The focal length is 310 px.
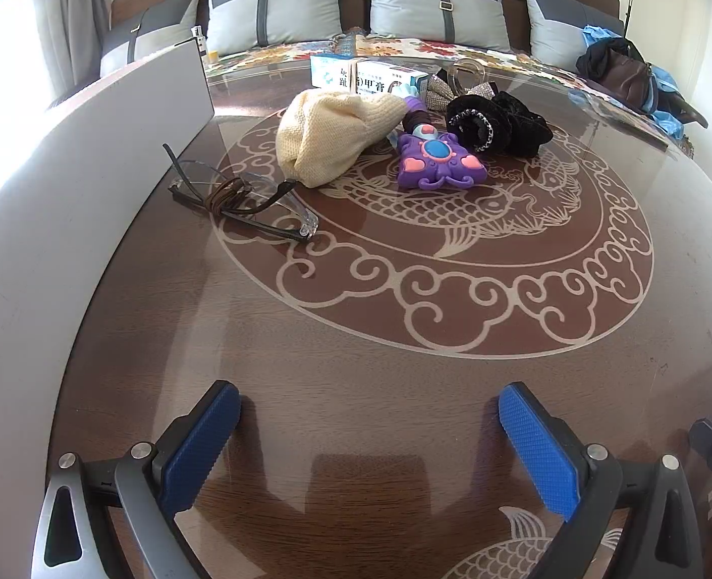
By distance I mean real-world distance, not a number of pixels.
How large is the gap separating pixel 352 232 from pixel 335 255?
0.02 metres

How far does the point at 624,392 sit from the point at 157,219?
29.9cm

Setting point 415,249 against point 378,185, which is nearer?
point 415,249

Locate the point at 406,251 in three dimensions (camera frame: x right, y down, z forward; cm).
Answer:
(2.6, -1.9, 15.5)

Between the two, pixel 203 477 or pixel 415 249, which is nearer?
pixel 203 477

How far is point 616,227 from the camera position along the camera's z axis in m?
0.17

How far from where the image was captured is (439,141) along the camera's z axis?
0.18m

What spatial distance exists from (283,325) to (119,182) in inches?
6.50

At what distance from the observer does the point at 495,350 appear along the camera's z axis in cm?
12.2

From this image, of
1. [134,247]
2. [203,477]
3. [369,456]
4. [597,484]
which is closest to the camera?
[597,484]

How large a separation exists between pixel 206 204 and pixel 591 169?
1.063 ft

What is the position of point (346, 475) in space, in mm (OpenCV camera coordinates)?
(-4, 66, 97)

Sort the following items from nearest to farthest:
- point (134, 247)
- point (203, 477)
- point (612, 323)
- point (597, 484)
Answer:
point (597, 484)
point (203, 477)
point (612, 323)
point (134, 247)

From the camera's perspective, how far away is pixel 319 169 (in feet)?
0.55

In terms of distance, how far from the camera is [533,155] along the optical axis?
0.21 meters

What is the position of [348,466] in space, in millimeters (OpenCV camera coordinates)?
(-3, 63, 99)

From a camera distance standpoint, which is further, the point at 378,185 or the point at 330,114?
the point at 378,185

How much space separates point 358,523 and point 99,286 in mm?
199

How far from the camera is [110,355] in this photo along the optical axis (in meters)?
0.12

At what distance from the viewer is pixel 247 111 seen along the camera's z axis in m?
0.28

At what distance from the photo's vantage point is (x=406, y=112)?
20.0cm

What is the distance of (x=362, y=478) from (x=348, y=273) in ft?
0.30

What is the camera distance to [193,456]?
71mm
